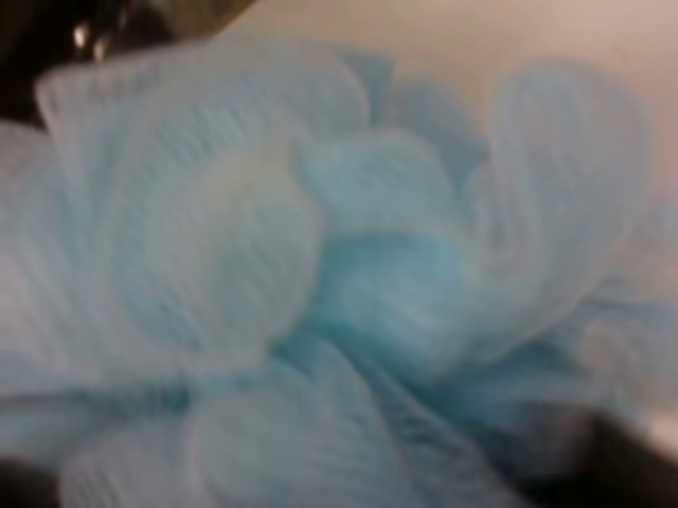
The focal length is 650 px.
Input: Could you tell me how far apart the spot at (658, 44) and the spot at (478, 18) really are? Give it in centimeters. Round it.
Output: 12 cm
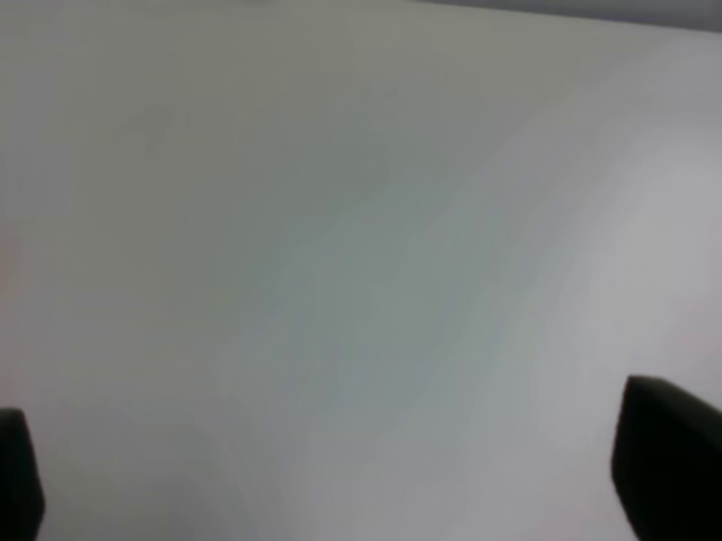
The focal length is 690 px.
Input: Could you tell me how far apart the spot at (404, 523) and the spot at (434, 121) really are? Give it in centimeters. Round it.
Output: 29 cm
